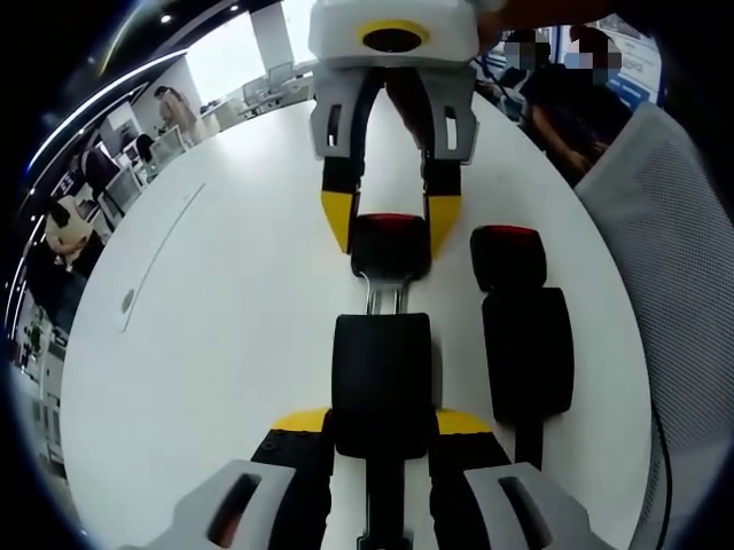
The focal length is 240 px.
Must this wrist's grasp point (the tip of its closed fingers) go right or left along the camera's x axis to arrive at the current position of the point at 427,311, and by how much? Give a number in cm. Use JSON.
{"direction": "right", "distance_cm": 2.8}

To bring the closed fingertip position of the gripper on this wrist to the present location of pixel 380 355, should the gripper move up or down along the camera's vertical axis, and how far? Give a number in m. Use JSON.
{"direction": "up", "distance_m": 0.028}

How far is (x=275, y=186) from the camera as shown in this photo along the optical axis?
261mm

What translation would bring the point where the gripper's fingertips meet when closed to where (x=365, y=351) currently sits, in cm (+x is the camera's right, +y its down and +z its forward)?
(-1.0, -3.0, 0.3)

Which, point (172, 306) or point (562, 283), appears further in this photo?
point (172, 306)

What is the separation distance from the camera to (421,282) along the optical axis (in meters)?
0.170

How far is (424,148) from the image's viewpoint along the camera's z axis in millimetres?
137

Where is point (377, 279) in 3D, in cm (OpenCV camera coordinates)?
(-0.1, -1.0, 16.5)

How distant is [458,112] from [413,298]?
0.414 ft

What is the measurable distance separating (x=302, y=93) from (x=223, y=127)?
4.896ft

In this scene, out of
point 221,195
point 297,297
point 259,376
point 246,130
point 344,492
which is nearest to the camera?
point 344,492

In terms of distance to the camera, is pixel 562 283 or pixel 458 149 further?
pixel 562 283

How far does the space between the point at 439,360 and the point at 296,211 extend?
193 millimetres

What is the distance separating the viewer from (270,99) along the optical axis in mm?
2443

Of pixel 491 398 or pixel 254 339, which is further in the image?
pixel 254 339

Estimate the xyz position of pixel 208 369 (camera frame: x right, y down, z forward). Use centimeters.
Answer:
(-13.4, 6.0, 15.0)

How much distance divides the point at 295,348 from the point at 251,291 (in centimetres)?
6.9

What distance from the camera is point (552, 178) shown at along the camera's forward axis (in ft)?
0.752

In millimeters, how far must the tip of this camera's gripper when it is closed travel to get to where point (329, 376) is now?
45

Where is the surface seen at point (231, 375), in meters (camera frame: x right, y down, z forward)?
(-0.108, 0.060, 0.147)

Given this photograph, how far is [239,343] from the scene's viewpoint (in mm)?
160

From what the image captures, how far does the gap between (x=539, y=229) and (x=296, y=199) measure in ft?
0.810

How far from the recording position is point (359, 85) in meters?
0.109

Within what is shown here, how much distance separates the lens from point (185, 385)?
144 millimetres

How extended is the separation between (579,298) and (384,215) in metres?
0.170

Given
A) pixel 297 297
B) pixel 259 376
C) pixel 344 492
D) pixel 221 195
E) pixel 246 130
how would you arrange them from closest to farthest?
pixel 344 492
pixel 259 376
pixel 297 297
pixel 221 195
pixel 246 130

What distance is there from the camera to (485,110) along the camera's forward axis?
1.191ft
